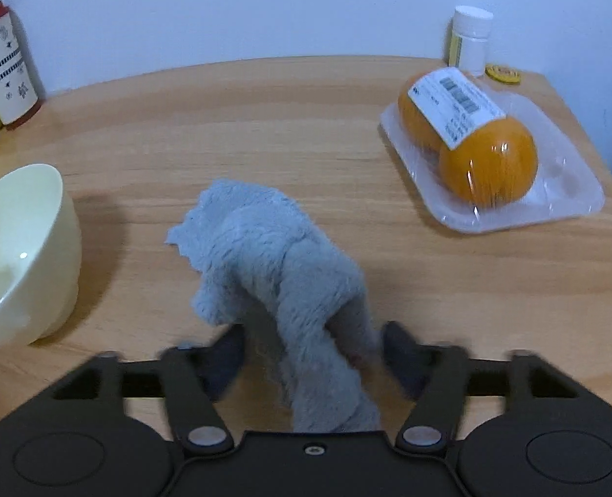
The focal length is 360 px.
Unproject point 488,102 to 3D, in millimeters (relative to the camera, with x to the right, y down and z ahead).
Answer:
(104, -84, 177)

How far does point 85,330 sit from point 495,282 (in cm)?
23.7

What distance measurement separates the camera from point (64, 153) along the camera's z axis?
0.303 m

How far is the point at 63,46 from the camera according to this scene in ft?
1.153

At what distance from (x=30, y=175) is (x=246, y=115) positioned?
0.604ft

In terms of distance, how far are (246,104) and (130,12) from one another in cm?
21.5

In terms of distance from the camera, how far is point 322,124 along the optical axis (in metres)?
0.277

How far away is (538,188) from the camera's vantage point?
192 millimetres

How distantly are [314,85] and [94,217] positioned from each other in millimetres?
226

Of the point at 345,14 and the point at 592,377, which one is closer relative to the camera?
the point at 592,377

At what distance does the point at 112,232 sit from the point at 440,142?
0.222 m

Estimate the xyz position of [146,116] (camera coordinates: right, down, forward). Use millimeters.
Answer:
(-159, -130, 319)

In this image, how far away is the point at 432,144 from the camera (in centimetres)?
20.4

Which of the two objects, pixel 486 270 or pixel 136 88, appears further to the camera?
pixel 136 88

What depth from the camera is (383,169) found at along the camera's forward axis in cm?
24.0

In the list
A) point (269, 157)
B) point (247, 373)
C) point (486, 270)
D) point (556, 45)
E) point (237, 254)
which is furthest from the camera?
point (556, 45)

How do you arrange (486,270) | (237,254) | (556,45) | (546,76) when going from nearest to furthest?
(237,254) → (486,270) → (556,45) → (546,76)

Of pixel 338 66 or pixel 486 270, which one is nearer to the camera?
pixel 486 270

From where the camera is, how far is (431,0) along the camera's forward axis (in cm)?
29.3

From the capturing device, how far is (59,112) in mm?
370

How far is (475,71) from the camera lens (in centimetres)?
31.1

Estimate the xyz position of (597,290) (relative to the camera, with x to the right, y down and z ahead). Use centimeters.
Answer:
(17.8, 2.6, 16.9)

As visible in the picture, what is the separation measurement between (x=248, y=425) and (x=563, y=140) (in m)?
0.283
